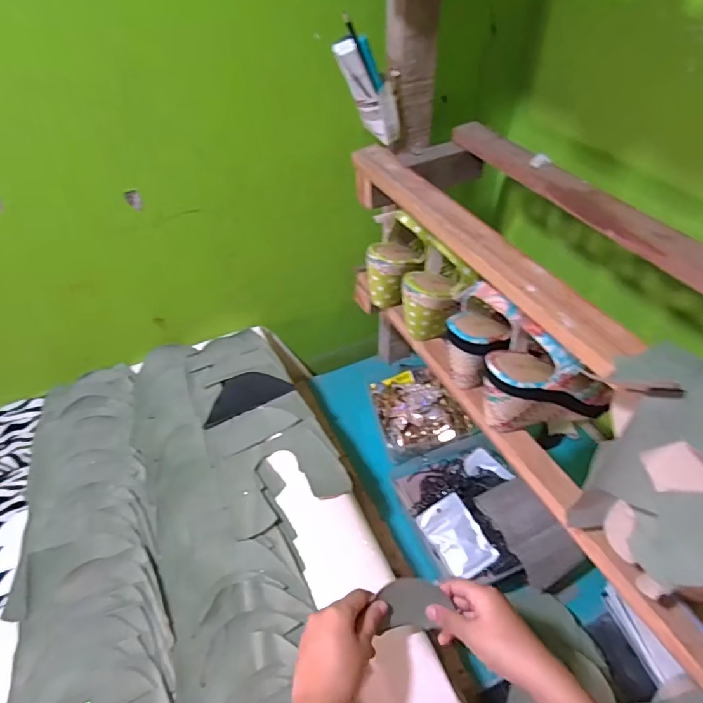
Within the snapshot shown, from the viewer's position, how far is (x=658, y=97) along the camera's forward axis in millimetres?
607

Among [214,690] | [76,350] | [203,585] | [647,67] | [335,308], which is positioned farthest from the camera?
[335,308]

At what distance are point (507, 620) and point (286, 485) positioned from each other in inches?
12.27

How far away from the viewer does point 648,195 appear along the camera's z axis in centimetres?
66.1

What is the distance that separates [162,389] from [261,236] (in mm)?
286

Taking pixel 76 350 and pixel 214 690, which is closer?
pixel 214 690

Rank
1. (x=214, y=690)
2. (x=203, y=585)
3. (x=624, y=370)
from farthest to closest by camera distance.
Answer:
(x=203, y=585)
(x=214, y=690)
(x=624, y=370)

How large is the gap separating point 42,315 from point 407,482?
58.4cm

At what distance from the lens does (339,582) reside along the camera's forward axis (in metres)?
0.556

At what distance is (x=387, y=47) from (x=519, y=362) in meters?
0.441

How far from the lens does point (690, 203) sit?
0.617 m

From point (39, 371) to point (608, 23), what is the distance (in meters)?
0.941

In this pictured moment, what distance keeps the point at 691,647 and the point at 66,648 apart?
58.8 cm

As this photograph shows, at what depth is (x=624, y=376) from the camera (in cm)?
36.3

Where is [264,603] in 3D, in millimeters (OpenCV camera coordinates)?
(-95, 278, 539)

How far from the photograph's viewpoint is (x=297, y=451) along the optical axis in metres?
0.666

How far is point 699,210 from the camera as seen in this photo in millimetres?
612

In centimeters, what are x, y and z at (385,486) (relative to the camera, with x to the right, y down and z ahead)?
(5.4, 21.5, 78.2)

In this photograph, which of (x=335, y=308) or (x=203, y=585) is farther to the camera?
(x=335, y=308)

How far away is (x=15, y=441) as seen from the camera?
0.702 m

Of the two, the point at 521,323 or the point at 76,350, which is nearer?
the point at 521,323

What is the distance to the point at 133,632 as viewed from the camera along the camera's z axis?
1.711ft

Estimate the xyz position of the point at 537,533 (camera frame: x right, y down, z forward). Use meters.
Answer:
(0.245, 0.240, 0.646)
